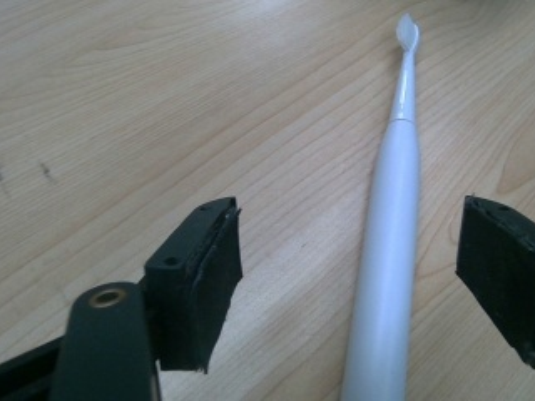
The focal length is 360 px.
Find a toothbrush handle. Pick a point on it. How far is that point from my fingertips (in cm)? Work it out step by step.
Where the fingertips would meet: at (343, 224), depth: about 11.4 cm
Toothbrush handle: at (375, 368), depth: about 14.9 cm
Ahead = object depth - fingertip depth = 14.9 - 11.4 = 3.5 cm
Right of the fingertips: about 1.6 cm
Down from the fingertips: about 6.2 cm
Straight-line distance = sqrt(ahead^2 + right^2 + down^2) = sqrt(3.5^2 + 1.6^2 + 6.2^2) = 7.3 cm
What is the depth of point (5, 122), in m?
0.20
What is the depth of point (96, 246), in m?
0.18
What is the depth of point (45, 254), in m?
0.18
